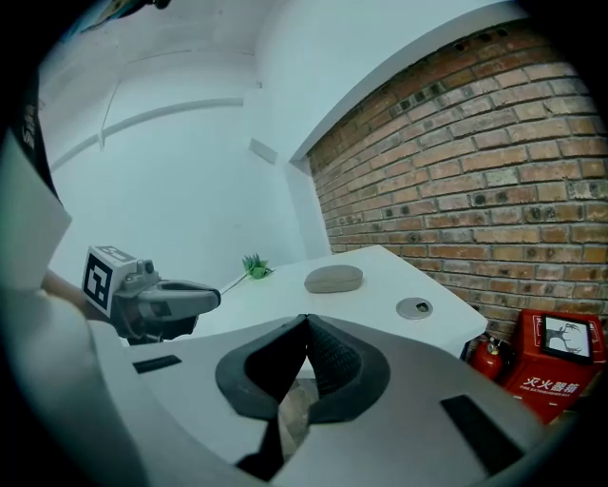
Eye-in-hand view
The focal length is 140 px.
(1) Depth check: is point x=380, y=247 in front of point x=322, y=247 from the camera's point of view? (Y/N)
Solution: Y
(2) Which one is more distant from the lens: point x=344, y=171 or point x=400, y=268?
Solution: point x=344, y=171
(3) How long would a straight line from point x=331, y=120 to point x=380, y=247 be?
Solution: 0.676 metres
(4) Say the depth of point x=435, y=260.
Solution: 0.456 metres
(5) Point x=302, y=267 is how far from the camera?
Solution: 0.667 metres
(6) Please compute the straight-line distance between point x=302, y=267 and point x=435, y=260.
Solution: 0.575 metres
